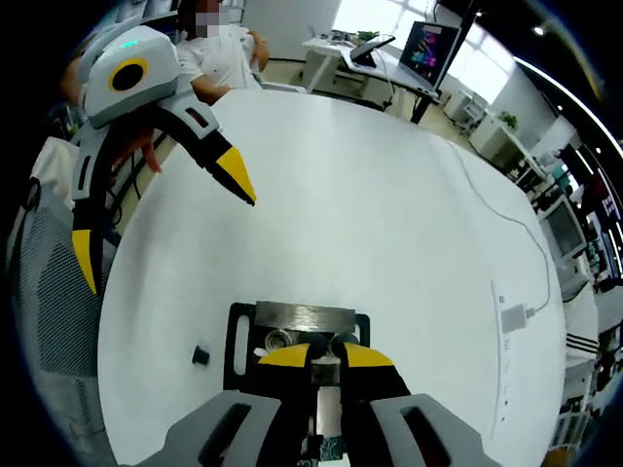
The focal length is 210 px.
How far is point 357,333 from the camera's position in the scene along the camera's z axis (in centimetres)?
19.1

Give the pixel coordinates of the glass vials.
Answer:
[277, 339]

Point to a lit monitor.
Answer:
(428, 50)

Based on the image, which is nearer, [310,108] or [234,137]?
[234,137]

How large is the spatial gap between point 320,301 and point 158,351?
0.598 feet

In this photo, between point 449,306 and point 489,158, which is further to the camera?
point 489,158

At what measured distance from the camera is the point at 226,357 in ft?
0.506

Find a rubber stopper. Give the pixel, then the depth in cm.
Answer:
[318,346], 11.6 cm

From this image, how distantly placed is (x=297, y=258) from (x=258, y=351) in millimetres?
111

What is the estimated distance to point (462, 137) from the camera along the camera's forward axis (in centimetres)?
277.1

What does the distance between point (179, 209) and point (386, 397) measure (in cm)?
27.4

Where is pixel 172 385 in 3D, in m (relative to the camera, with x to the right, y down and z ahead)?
(-0.145, 0.135, 0.127)

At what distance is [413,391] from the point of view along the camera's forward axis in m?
0.172

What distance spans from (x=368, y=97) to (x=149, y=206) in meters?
2.876

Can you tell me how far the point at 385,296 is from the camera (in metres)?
0.219

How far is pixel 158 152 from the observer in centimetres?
115.0

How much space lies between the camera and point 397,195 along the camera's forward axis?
300 millimetres

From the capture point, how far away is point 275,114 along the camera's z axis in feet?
1.136

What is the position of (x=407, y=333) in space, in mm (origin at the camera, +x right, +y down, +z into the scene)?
(97, 97, 204)

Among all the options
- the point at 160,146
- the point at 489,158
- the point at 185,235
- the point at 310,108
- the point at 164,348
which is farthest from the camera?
the point at 489,158
